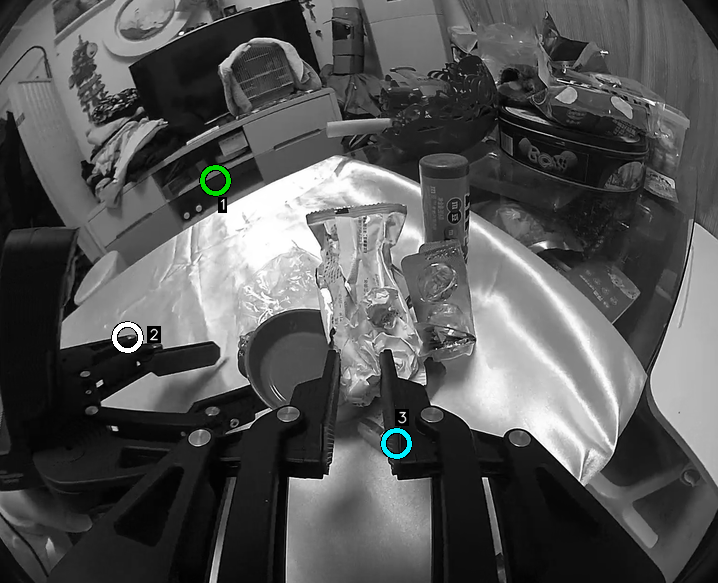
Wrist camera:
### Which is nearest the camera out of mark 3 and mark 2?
mark 3

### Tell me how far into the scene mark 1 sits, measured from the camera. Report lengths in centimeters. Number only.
136.9

